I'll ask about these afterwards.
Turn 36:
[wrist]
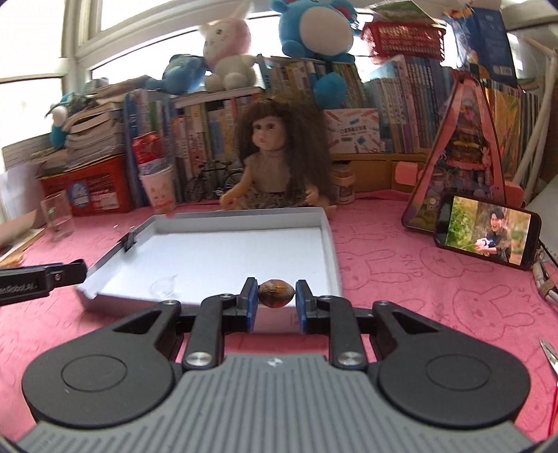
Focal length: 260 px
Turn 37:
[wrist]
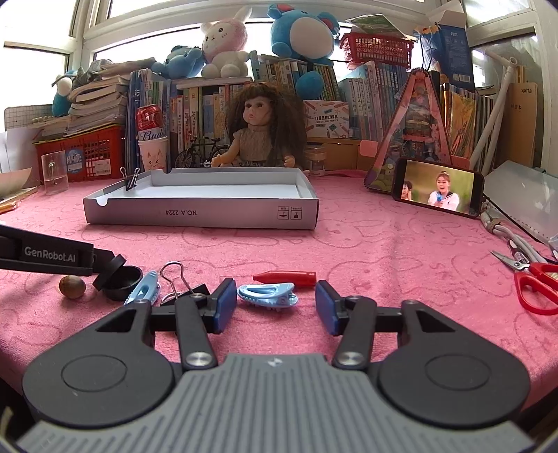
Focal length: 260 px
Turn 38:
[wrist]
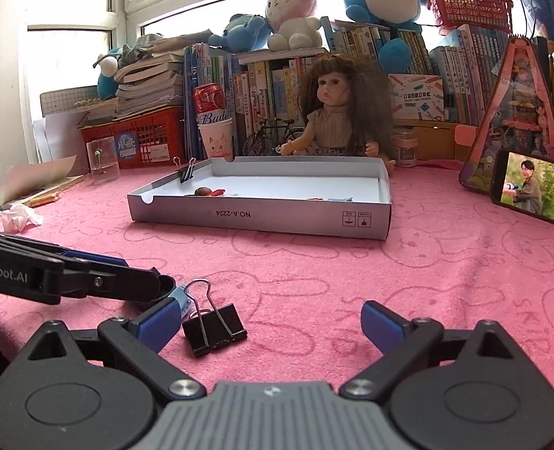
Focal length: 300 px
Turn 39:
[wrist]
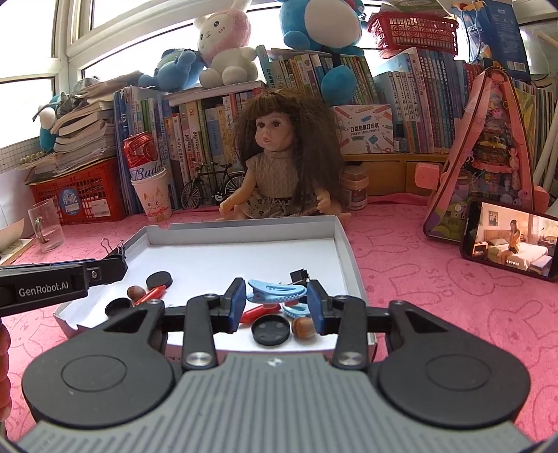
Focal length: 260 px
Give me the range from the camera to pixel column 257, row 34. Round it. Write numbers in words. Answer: fifty-two centimetres
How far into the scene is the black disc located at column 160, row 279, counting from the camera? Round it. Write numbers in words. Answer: twenty-eight centimetres
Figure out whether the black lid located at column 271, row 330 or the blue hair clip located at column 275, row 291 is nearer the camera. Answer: the blue hair clip
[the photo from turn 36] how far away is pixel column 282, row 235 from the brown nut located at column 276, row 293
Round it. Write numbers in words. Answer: twenty-seven centimetres
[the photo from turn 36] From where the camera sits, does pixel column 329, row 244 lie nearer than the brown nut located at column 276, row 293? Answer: no
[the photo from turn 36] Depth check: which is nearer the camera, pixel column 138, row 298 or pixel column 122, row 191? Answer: pixel column 138, row 298
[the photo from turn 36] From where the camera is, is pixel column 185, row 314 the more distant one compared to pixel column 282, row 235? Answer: no
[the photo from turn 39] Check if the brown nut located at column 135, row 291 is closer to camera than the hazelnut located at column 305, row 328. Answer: no
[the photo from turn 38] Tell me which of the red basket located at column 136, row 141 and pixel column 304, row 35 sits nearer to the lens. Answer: pixel column 304, row 35
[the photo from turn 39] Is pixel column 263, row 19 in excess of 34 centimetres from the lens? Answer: yes
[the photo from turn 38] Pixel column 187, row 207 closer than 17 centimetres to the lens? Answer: no
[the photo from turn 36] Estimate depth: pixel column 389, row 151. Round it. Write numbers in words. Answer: fifty-one centimetres
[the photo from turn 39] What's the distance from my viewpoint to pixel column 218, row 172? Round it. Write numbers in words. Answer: fifty-four centimetres
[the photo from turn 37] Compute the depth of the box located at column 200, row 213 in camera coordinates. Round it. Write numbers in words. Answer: twenty-eight centimetres
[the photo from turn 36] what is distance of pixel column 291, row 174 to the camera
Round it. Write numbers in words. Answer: forty-seven centimetres
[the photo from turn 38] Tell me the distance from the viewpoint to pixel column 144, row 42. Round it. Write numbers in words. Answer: seventy-three centimetres
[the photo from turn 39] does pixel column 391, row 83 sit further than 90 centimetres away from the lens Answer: no
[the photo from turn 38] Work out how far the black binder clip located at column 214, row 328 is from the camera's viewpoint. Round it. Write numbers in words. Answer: sixteen centimetres
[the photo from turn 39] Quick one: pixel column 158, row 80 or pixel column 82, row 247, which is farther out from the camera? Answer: pixel column 158, row 80
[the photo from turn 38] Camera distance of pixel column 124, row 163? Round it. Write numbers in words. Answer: seventy-eight centimetres
